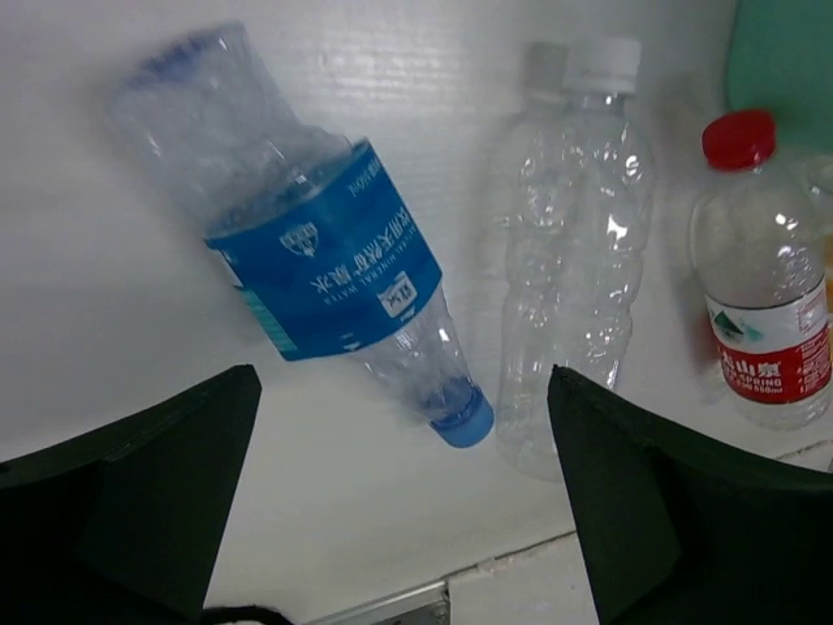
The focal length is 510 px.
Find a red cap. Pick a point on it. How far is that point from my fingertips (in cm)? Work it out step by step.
Where the fingertips would meet: at (398, 376), depth ≈ 14.9 cm
Red cap: at (738, 142), depth ≈ 25.6 cm
Ahead = object depth - fingertip depth = 25.6 - 14.9 = 10.7 cm
Right of the fingertips ≈ 16.7 cm
Down from the fingertips ≈ -10.5 cm
Straight-line distance = sqrt(ahead^2 + right^2 + down^2) = sqrt(10.7^2 + 16.7^2 + (-10.5)^2) = 22.4 cm
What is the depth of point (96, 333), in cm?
21.7
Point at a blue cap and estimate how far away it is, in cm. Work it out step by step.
Location: (464, 429)
Edge pixels: (445, 440), (489, 404)
Span in the image = sqrt((489 - 445)^2 + (440 - 404)^2) = 57 px
Physical span ≈ 3.0 cm
Distance from the camera = focal length * physical span / span in the image = 510 * 3.0 / 57 = 26.8 cm
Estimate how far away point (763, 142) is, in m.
0.254
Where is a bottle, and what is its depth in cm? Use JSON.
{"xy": [300, 207], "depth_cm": 17.3}
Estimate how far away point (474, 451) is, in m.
0.323
